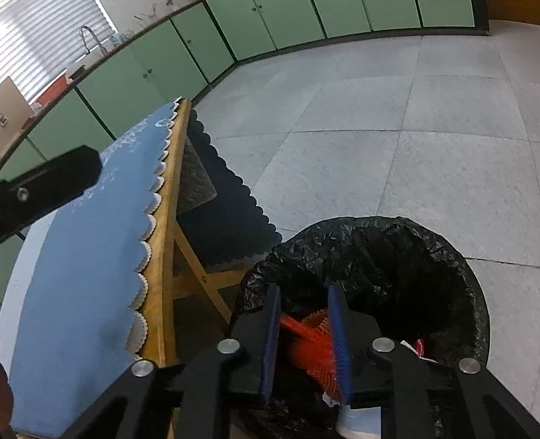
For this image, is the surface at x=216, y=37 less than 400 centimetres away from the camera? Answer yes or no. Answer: yes
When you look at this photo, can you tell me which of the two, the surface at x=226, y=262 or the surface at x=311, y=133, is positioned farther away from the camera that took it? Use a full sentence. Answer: Of the surface at x=226, y=262 and the surface at x=311, y=133, the one farther from the camera is the surface at x=311, y=133.
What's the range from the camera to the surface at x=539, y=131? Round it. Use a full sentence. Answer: Relative to the camera, the surface at x=539, y=131 sits at a depth of 64 centimetres.
